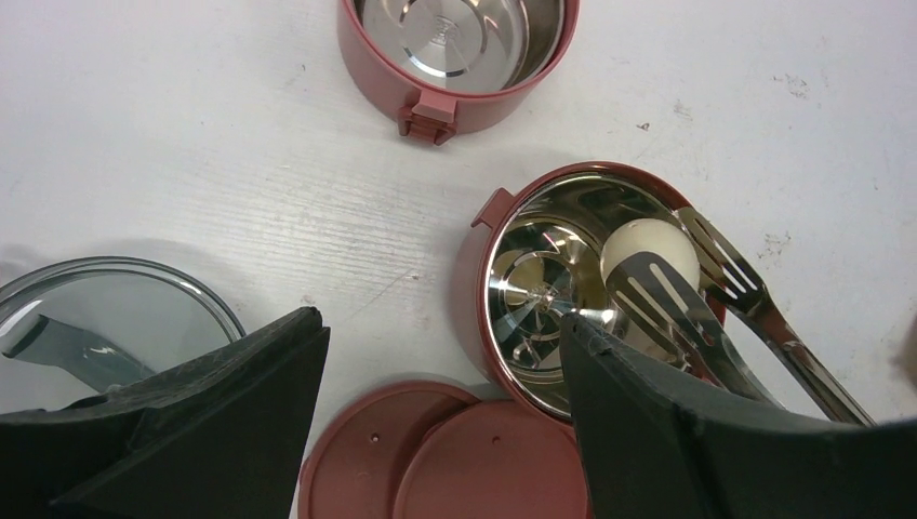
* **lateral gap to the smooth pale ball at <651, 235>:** Right by 10 centimetres
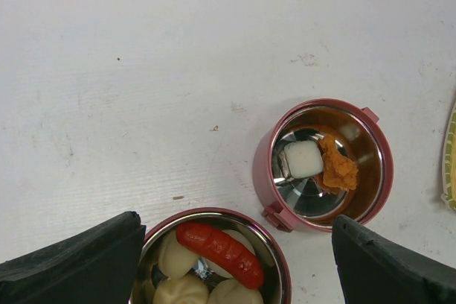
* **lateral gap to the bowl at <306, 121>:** Right by 7 centimetres
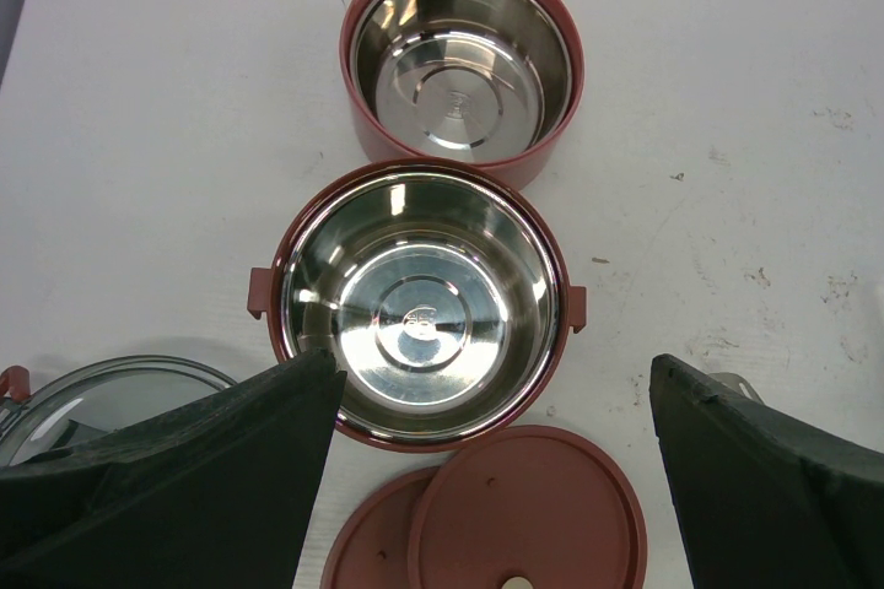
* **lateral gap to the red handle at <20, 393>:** Left by 25 centimetres
